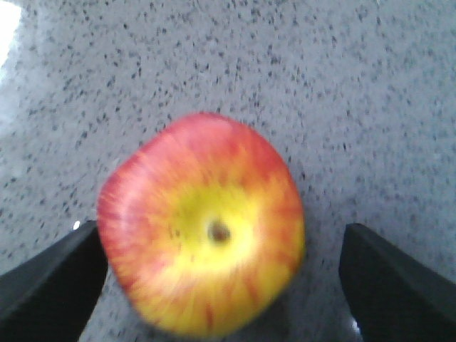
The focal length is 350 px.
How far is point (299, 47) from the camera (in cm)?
19.0
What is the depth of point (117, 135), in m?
0.171
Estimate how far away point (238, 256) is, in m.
0.115
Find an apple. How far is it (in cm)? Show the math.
Pixel: (200, 213)
Edge pixels: (124, 290), (285, 164)
Span in pixels = sqrt((285 - 124)^2 + (290 - 164)^2) = 204 px
Physical span: about 6.9 cm
Distance = focal length * physical span / span in pixels = 350 * 6.9 / 204 = 11.8 cm
